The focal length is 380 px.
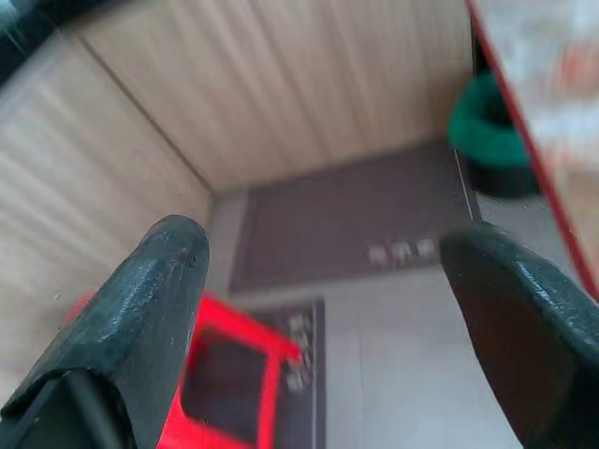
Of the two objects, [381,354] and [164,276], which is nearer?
[164,276]

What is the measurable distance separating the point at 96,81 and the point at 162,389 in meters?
1.16

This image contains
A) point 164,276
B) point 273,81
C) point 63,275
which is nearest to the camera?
point 164,276

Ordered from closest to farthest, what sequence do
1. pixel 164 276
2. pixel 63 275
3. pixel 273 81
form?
pixel 164 276, pixel 63 275, pixel 273 81

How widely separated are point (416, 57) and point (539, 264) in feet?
3.29

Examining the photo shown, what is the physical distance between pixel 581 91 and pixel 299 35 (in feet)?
2.74

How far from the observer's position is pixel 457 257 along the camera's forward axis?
94 millimetres

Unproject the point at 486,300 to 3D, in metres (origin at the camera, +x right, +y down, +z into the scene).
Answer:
(0.040, 0.016, 0.081)

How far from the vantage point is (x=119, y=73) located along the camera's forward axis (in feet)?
3.41

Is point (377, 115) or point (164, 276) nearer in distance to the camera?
point (164, 276)

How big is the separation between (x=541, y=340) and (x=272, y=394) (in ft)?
2.85

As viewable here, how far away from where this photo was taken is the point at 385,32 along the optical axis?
0.90 metres

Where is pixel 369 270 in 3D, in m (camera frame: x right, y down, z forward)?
(0.185, 0.121, 1.015)

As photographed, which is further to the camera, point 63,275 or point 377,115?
point 377,115

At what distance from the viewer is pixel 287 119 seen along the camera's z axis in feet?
3.68

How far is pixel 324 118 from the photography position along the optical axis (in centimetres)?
110.7

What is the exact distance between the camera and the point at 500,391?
77 mm

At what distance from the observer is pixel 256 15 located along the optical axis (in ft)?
2.95

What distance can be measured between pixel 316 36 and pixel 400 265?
2.016 feet

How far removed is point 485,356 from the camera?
0.08 metres

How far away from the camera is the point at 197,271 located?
0.294ft

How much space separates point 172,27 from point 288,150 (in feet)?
1.53

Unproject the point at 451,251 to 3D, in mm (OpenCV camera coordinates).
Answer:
(39, 7, 97)
